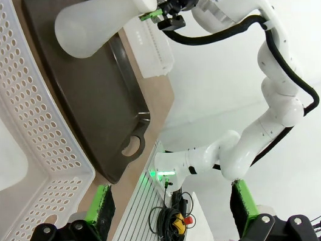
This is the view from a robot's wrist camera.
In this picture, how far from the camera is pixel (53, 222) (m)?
0.205 metres
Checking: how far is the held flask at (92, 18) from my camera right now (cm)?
31.0 centimetres
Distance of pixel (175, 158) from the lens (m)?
0.995 metres
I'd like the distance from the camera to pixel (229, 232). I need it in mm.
2100 millimetres
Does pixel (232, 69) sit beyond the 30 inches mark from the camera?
Yes
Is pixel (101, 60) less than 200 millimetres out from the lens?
No
